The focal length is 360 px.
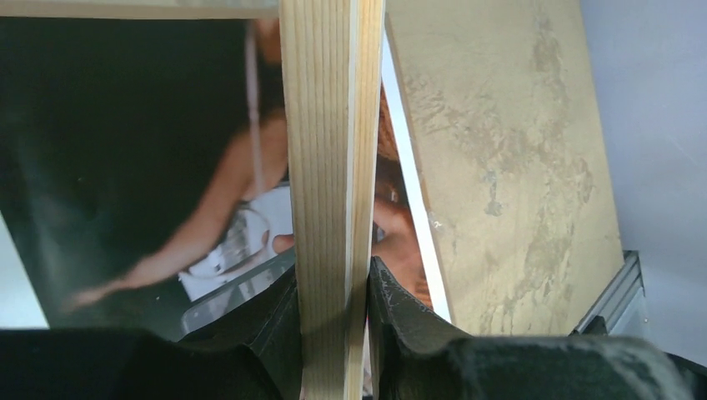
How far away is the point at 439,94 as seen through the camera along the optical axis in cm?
37.6

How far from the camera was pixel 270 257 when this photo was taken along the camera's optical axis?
25.9 centimetres

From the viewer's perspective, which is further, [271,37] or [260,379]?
[271,37]

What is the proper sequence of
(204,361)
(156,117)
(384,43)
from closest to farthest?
(204,361), (156,117), (384,43)

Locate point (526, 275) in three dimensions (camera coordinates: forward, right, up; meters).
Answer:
(0.469, 0.220, -0.094)

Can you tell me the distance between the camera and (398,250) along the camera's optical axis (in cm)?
32.9

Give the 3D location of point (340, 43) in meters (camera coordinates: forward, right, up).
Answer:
(0.072, -0.004, 0.032)

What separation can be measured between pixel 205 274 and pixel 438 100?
280 mm

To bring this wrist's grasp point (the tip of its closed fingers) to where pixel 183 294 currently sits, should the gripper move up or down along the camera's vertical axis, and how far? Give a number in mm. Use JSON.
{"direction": "down", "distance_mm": 33}

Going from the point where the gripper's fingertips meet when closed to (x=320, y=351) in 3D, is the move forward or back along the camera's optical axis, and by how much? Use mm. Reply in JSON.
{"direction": "back", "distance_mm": 36}

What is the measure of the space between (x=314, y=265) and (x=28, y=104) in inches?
7.51

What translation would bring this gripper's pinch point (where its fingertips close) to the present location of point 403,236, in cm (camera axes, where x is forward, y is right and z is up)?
(18.4, 4.9, -0.5)

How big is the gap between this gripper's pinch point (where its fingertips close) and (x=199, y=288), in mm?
130

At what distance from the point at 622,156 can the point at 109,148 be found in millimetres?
752

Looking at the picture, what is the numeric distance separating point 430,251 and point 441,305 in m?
0.06

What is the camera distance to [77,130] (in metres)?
0.20

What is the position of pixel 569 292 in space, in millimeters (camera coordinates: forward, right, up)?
(536, 317, -134)

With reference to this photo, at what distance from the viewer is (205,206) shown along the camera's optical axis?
0.23 m

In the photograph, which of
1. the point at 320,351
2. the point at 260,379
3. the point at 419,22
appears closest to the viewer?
the point at 260,379

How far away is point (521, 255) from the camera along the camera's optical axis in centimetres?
46.2

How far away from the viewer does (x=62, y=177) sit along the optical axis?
19.1cm

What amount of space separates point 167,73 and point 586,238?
61.8cm

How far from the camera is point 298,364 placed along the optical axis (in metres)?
0.10

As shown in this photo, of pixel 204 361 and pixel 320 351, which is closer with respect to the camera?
pixel 204 361

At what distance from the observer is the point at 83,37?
0.20 metres

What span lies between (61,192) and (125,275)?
0.184 ft

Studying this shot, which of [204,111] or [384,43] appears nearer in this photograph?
[204,111]
